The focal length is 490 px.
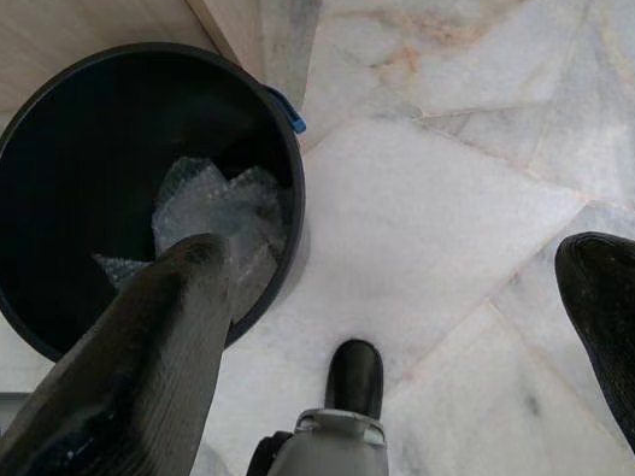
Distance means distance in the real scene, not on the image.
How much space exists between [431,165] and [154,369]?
64.7cm

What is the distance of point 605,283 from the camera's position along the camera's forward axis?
0.08 m

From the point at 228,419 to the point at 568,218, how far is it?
1.749 feet

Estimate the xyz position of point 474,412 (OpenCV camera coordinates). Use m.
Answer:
(0.202, 0.226, 0.638)

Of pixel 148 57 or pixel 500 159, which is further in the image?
pixel 500 159

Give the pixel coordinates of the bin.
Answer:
(84, 157)

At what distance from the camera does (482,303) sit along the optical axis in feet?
2.13

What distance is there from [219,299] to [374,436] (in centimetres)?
26.5

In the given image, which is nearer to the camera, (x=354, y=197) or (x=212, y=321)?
(x=212, y=321)

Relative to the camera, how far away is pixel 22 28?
467mm

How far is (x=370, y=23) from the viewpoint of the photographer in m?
0.70

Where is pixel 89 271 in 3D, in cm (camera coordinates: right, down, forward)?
(-25.2, 3.7, 54.1)

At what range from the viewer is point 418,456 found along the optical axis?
2.103 feet

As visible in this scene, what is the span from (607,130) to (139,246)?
652 mm

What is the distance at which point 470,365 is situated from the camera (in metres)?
0.64

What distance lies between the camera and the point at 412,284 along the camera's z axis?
26.01 inches

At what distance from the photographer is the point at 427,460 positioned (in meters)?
0.64

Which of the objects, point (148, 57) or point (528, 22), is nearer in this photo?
point (148, 57)
